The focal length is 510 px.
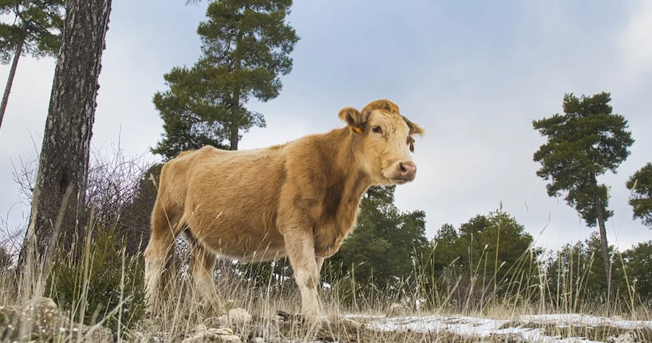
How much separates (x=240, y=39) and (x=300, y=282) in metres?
14.8

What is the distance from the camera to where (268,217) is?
18.1ft

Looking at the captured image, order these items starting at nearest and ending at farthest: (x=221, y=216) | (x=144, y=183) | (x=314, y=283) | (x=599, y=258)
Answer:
(x=314, y=283) < (x=221, y=216) < (x=144, y=183) < (x=599, y=258)

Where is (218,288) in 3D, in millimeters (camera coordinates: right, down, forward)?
(-1497, 1620, 7089)

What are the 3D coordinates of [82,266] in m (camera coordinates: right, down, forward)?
(-1.68, 0.66, 3.54)

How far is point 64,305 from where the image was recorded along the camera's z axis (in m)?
3.51

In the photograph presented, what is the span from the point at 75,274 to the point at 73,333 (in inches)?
33.3

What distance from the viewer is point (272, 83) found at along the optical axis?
18.0 metres

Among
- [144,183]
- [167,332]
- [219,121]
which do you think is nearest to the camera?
[167,332]

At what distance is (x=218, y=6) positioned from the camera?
17998 millimetres

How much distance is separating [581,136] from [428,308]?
18.9m

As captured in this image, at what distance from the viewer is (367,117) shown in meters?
5.53

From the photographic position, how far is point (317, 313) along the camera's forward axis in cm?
448

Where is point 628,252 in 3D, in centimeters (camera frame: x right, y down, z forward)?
(1800, 480, 3007)

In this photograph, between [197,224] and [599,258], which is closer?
[197,224]

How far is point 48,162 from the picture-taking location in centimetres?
673

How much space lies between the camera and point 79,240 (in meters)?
6.55

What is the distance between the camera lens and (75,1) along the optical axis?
7264mm

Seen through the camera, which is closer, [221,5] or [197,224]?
[197,224]

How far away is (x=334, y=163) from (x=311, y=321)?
1.83m

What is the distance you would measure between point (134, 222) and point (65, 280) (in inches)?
199

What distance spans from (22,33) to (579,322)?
2242 centimetres
